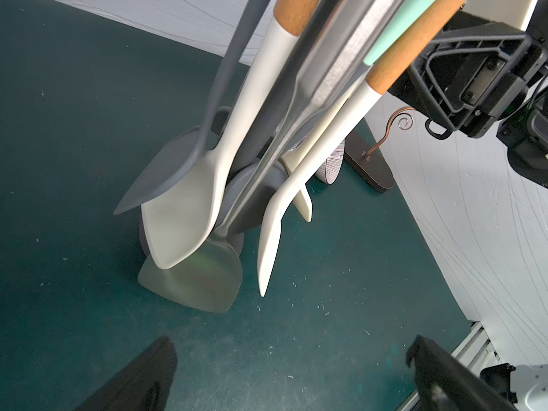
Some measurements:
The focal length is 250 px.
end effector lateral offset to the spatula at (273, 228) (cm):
left: 1.5
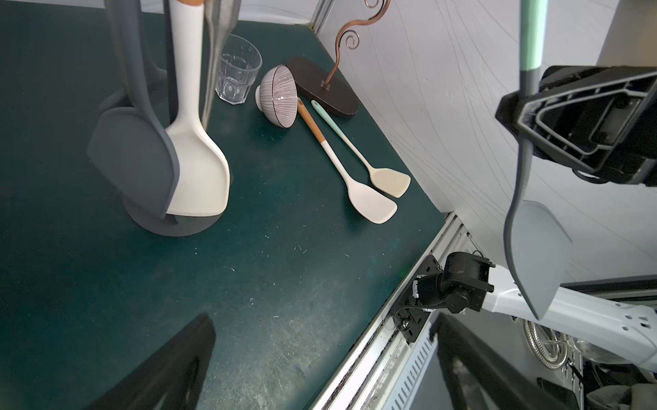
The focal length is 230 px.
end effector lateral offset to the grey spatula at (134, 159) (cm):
left: 17.8
